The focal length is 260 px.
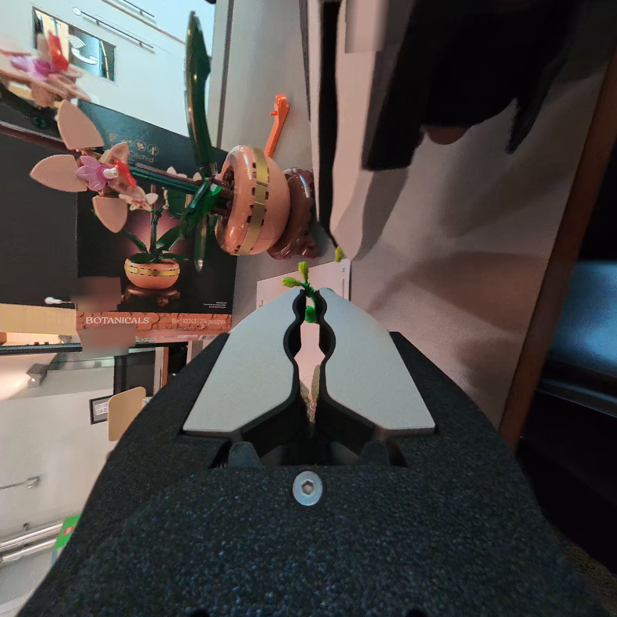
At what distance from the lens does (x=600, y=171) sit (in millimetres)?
87

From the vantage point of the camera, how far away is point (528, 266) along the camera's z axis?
3.94 inches

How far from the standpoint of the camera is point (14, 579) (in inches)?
147.73

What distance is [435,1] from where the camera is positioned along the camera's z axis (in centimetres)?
4.4

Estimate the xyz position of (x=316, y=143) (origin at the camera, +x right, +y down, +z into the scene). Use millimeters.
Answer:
(3, -67, 105)

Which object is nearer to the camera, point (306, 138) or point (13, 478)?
point (306, 138)

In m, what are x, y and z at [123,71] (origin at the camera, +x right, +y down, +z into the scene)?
(-2.522, -3.237, 3.530)

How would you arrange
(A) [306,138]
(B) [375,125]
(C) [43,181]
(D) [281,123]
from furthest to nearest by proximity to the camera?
(D) [281,123]
(A) [306,138]
(C) [43,181]
(B) [375,125]

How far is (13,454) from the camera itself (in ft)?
12.071

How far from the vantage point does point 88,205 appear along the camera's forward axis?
301 mm

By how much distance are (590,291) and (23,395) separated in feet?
18.579

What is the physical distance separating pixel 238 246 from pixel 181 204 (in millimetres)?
95

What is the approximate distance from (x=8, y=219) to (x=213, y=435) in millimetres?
525

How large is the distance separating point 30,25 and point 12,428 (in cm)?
510.3

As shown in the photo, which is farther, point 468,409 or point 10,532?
point 10,532

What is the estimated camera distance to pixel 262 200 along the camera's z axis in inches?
7.01

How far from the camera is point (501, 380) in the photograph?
10.6cm

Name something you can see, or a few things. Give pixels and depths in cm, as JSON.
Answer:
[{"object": "bud", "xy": [339, 254], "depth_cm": 12.4}, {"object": "pot", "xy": [254, 200], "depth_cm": 17.5}, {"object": "orange brick separator", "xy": [277, 123], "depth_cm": 28.5}]
